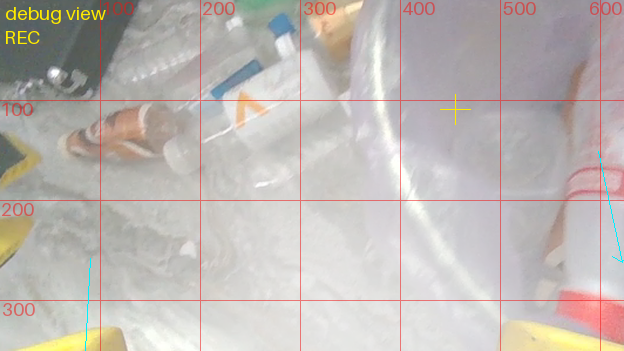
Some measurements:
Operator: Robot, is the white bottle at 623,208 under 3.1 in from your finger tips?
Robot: no
